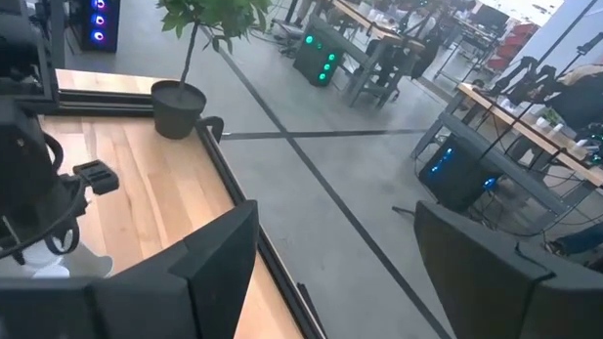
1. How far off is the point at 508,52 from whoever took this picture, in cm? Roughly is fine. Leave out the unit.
364
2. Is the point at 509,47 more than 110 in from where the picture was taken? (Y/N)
Y
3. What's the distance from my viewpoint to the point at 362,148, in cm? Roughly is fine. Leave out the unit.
302
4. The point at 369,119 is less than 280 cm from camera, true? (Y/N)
N
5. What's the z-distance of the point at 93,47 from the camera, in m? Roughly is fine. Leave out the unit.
2.36
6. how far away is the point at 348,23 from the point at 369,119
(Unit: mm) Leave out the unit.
1185
